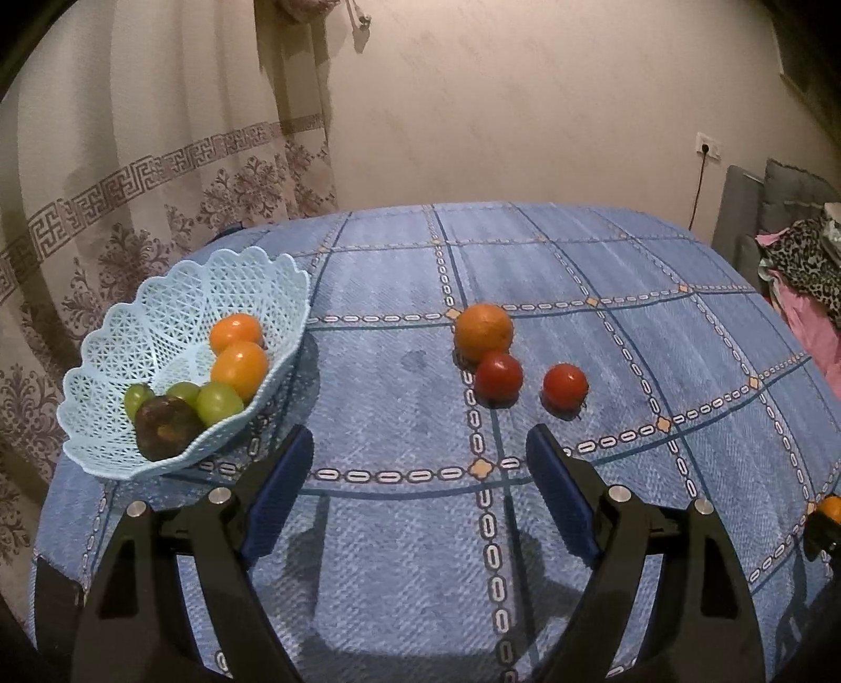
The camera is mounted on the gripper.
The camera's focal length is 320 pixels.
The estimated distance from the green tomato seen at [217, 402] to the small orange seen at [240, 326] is 6.9 cm.
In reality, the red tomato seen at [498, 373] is 2.8 cm wide.
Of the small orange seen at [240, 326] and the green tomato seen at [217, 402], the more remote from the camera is the small orange.
